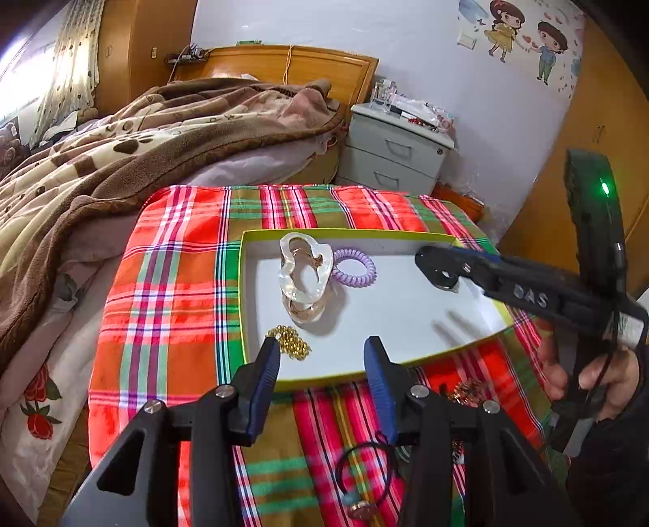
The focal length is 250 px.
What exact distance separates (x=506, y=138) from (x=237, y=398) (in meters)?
1.510

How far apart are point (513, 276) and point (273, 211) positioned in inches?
10.90

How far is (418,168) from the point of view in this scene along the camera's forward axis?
32.39 inches

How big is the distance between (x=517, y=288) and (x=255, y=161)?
551mm

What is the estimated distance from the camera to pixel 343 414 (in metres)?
0.166

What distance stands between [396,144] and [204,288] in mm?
857

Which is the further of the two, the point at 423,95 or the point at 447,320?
the point at 423,95

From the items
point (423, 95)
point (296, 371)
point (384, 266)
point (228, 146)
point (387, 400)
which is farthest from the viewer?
point (423, 95)

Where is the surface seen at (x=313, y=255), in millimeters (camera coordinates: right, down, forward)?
(-7, -22, 230)

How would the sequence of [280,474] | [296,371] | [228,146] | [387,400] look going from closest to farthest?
[387,400], [280,474], [296,371], [228,146]

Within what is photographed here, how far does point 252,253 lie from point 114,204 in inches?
10.77

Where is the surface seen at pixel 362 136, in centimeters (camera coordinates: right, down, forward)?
(15.6, -53.2, 81.8)

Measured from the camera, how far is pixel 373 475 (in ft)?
0.448

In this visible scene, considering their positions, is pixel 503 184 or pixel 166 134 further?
pixel 503 184

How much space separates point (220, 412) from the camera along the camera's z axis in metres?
0.066

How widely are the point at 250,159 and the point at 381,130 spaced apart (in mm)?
544

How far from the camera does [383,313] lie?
235 mm

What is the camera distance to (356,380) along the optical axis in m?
0.180

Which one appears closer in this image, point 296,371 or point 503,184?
point 296,371

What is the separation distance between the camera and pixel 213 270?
0.760 ft

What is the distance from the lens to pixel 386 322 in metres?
0.229

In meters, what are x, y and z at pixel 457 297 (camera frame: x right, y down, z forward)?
(0.168, 0.023, 0.273)

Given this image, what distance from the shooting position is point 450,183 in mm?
1049
